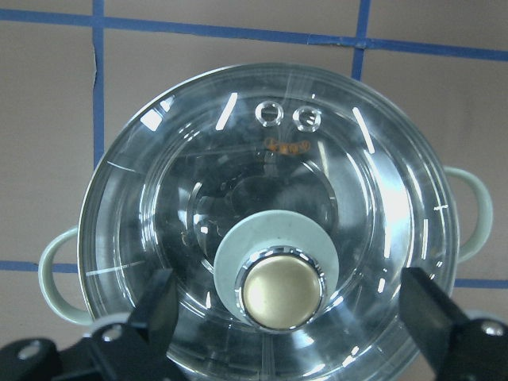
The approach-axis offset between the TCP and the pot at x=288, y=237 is 3.0 centimetres.
